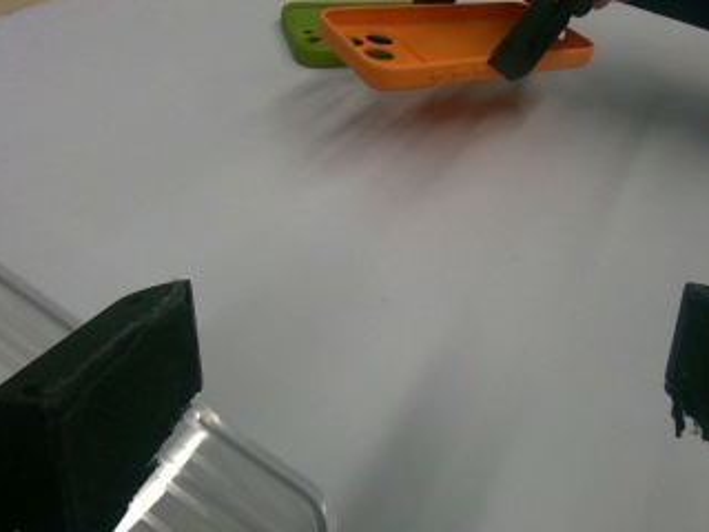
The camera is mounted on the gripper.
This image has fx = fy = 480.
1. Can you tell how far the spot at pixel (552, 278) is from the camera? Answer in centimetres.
23.5 cm
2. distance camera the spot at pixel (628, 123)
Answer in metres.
0.333 m
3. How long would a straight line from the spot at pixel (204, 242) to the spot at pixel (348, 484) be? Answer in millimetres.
126 mm
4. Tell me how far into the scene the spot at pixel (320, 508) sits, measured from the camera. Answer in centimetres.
16.2 cm
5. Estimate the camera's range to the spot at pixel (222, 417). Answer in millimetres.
179 mm
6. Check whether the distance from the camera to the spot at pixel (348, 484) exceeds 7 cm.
yes
